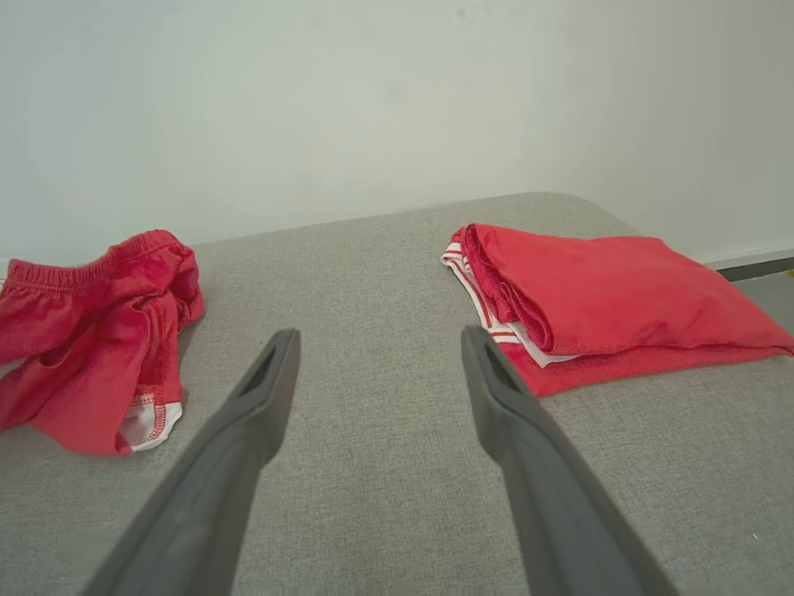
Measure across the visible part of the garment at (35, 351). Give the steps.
Physical size ≈ 11.6 cm
Edges: (19, 259), (50, 438)
Size in pixels = √((50 - 19)² + (438 - 259)²) = 182 px
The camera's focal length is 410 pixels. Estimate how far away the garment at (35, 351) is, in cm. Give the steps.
Distance from the camera = focal length × physical size / size in pixels = 410 × 11.6 / 182 = 26.1 cm
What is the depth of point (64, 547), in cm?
21.6
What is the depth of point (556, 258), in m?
0.322
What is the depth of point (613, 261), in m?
0.322
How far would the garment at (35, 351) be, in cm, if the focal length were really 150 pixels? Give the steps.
Distance from the camera = focal length × physical size / size in pixels = 150 × 11.6 / 182 = 9.6 cm
